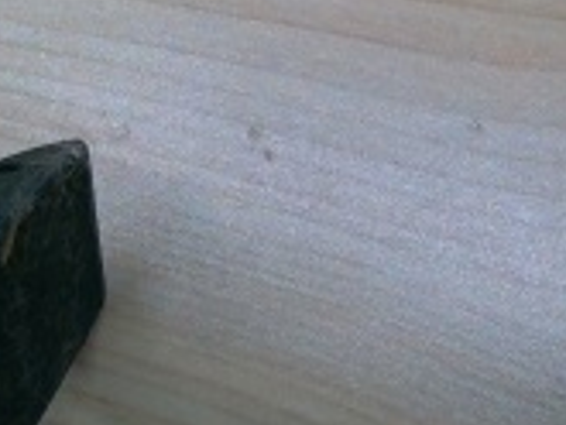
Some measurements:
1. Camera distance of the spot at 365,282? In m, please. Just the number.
0.105
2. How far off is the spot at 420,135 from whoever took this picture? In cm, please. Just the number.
11.3
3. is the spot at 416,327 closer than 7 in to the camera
Yes.
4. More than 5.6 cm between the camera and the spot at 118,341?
Yes.
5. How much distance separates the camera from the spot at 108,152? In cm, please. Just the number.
11.5
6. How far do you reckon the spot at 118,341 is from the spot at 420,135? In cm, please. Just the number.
5.3
